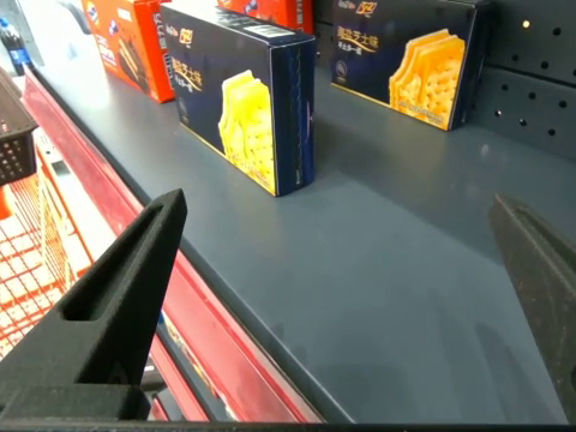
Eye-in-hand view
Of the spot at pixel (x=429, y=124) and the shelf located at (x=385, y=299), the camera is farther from the spot at pixel (x=429, y=124).
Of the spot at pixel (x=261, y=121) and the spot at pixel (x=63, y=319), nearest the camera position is the spot at pixel (x=63, y=319).
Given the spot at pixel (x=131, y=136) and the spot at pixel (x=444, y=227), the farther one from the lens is the spot at pixel (x=131, y=136).
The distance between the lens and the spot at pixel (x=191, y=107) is 458 millimetres.
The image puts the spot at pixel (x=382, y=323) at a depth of 266 millimetres.
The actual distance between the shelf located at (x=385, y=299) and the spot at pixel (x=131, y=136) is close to 366 millimetres.
